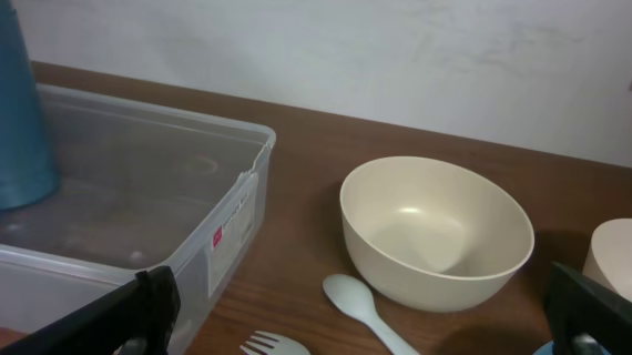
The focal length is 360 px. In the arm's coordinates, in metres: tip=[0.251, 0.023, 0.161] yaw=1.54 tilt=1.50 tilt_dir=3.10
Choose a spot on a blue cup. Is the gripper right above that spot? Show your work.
Blue cup: at (28, 171)
Spot straight below the gripper: below the picture
Gap right in the picture ≈ -0.291 m
Gap up in the picture ≈ 0.218 m
Picture right, in the arm's axes = (cos(yaw), sin(yaw)) = (cos(1.54), sin(1.54)) = (0.031, 1.000)
Picture up, in the arm's axes = (-sin(yaw), cos(yaw)) = (-1.000, 0.031)
Move = gap right * picture right + gap up * picture up = -0.291 * (0.031, 1.000) + 0.218 * (-1.000, 0.031) = (-0.227, -0.284) m
Target = tip + move = (0.251, 0.023) + (-0.227, -0.284) = (0.024, -0.261) m
Length of the move = sqrt((-0.227)^2 + (-0.284)^2) = 0.364 m
Lined up (within 0.02 m)? 0.364 >= 0.02, so no
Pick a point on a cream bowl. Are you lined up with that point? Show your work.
Cream bowl: at (439, 234)
Spot straight below the gripper: below the picture
Gap right in the picture ≈ 0.113 m
Gap up in the picture ≈ 0.226 m
Picture right, in the arm's axes = (cos(yaw), sin(yaw)) = (cos(1.54), sin(1.54)) = (0.031, 1.000)
Picture up, in the arm's axes = (-sin(yaw), cos(yaw)) = (-1.000, 0.031)
Move = gap right * picture right + gap up * picture up = 0.113 * (0.031, 1.000) + 0.226 * (-1.000, 0.031) = (-0.222, 0.120) m
Target = tip + move = (0.251, 0.023) + (-0.222, 0.120) = (0.029, 0.143) m
Length of the move = sqrt((-0.222)^2 + 0.120^2) = 0.252 m
Lined up (within 0.02 m)? 0.252 >= 0.02, so no
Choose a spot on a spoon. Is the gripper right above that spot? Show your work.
Spoon: at (348, 293)
Spot straight below the gripper: below the picture
Gap right in the picture ≈ 0.018 m
Gap up in the picture ≈ 0.136 m
Picture right, in the arm's axes = (cos(yaw), sin(yaw)) = (cos(1.54), sin(1.54)) = (0.031, 1.000)
Picture up, in the arm's axes = (-sin(yaw), cos(yaw)) = (-1.000, 0.031)
Move = gap right * picture right + gap up * picture up = 0.018 * (0.031, 1.000) + 0.136 * (-1.000, 0.031) = (-0.135, 0.022) m
Target = tip + move = (0.251, 0.023) + (-0.135, 0.022) = (0.116, 0.045) m
Length of the move = sqrt((-0.135)^2 + 0.022^2) = 0.137 m
Lined up (within 0.02 m)? 0.137 >= 0.02, so no
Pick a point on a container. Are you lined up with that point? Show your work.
Container: at (156, 204)
Spot straight below the gripper: below the picture
Gap right in the picture ≈ -0.181 m
Gap up in the picture ≈ 0.230 m
Picture right, in the arm's axes = (cos(yaw), sin(yaw)) = (cos(1.54), sin(1.54)) = (0.031, 1.000)
Picture up, in the arm's axes = (-sin(yaw), cos(yaw)) = (-1.000, 0.031)
Move = gap right * picture right + gap up * picture up = -0.181 * (0.031, 1.000) + 0.230 * (-1.000, 0.031) = (-0.236, -0.174) m
Target = tip + move = (0.251, 0.023) + (-0.236, -0.174) = (0.015, -0.151) m
Length of the move = sqrt((-0.236)^2 + (-0.174)^2) = 0.293 m
Lined up (within 0.02 m)? 0.293 >= 0.02, so no
